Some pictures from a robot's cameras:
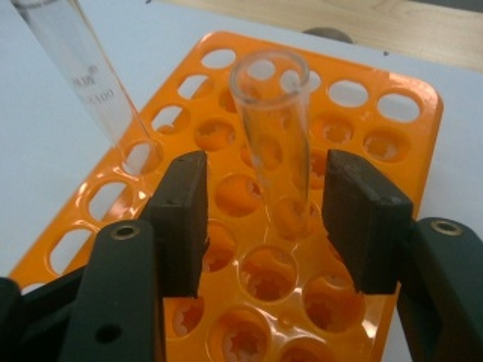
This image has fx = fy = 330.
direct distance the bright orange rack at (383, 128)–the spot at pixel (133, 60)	19 centimetres.
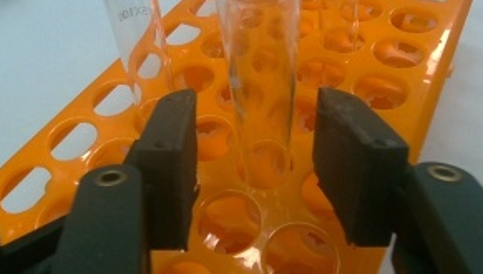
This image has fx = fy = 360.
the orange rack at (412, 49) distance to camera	14 centimetres.
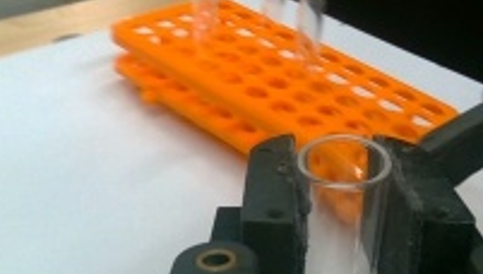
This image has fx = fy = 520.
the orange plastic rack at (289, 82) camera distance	36 centimetres.
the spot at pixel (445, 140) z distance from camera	18 centimetres.
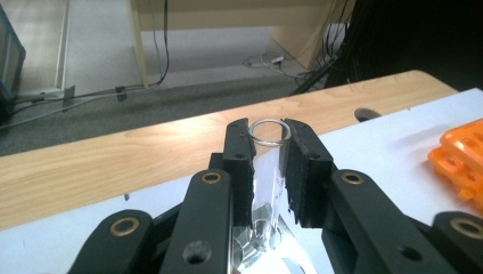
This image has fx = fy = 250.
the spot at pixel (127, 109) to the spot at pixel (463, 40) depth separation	38 centimetres.
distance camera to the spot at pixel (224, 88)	155 centimetres.
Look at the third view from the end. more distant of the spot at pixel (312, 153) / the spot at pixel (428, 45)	The spot at pixel (428, 45).
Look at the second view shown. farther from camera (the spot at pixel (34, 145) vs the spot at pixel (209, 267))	The spot at pixel (34, 145).
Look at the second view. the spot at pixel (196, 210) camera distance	11 centimetres.
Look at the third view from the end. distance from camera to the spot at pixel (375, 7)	16 centimetres.
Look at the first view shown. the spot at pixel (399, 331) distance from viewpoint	14 centimetres.
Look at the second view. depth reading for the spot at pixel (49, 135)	13 centimetres.
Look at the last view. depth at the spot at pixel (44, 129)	116 centimetres.
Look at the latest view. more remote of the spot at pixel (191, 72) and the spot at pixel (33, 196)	The spot at pixel (191, 72).
